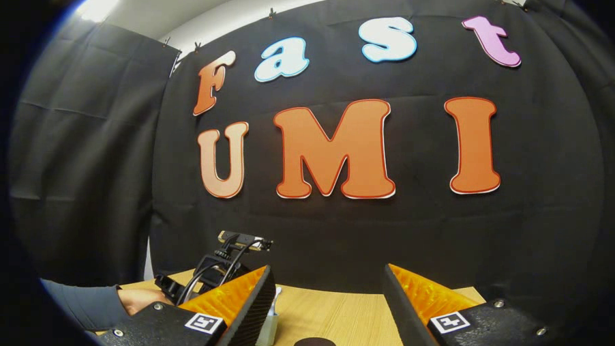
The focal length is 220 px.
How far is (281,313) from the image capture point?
0.471 meters

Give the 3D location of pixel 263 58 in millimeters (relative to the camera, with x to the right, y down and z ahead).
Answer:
(-182, -502, 732)

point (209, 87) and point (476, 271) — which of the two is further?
point (209, 87)

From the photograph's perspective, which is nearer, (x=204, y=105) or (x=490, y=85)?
(x=490, y=85)

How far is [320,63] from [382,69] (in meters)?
0.202

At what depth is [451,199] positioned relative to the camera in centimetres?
45.2

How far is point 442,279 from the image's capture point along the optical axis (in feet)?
1.491

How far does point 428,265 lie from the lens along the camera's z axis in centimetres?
47.4

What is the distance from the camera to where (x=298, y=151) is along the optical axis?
2.041 feet

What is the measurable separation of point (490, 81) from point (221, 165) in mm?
942

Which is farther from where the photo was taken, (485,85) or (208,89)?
(208,89)

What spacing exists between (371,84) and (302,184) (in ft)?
1.238

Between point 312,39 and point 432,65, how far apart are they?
42.9 cm

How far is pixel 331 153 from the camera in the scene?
1.901 feet

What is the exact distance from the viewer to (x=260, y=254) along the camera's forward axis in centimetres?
69.4

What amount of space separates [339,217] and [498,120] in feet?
1.752

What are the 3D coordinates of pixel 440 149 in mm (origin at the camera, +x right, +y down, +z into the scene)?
(326, -68, 464)

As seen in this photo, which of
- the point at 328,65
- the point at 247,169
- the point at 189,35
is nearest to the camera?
the point at 328,65

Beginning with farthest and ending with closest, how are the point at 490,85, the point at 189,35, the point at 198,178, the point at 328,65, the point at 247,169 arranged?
1. the point at 189,35
2. the point at 198,178
3. the point at 247,169
4. the point at 328,65
5. the point at 490,85

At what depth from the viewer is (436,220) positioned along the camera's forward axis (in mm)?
469

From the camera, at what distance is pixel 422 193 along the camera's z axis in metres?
0.484

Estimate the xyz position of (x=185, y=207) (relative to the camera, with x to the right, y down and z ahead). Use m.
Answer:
(-0.533, 0.163, 0.830)

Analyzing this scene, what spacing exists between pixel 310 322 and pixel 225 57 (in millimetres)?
1161
